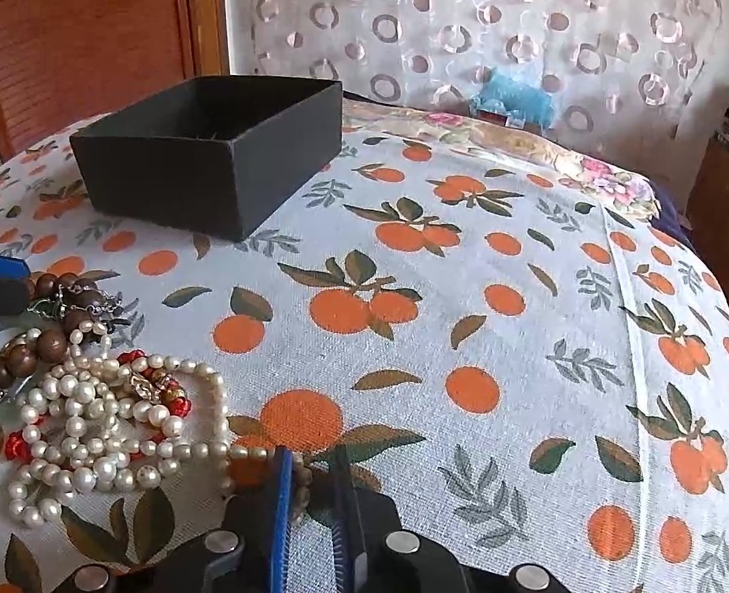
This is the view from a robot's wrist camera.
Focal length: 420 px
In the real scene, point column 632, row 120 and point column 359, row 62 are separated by 1.33 metres, point to point.
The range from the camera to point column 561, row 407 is 0.15 metres.
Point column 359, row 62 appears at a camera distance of 1.88 metres.
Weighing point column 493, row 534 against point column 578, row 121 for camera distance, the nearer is point column 493, row 534.
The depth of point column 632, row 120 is 1.53 metres.
